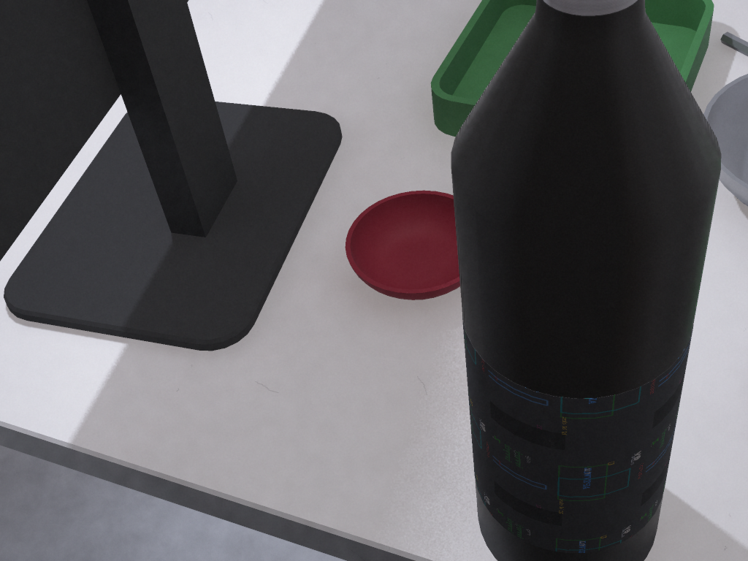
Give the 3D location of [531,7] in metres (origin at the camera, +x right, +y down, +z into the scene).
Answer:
(0.124, -0.215, 0.807)

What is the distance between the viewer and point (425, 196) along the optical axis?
0.645 m

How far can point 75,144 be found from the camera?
552mm

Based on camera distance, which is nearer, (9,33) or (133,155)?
(9,33)

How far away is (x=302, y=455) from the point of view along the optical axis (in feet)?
1.804

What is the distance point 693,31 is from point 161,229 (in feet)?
1.369

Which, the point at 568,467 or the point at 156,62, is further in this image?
the point at 156,62

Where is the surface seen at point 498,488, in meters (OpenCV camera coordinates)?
(0.054, 0.090, 0.442)

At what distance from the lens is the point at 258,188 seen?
68.7 centimetres

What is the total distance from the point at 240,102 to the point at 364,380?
28.6cm

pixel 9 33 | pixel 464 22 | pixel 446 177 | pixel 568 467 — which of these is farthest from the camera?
pixel 464 22

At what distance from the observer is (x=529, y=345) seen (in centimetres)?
35.5

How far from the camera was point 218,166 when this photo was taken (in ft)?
2.178

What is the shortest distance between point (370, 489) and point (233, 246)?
0.649 feet

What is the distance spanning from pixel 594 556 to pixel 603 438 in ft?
0.308

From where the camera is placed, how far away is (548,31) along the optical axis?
0.296m

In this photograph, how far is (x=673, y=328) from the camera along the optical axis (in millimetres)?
355

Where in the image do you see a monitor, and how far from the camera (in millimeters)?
(114,208), 690 millimeters
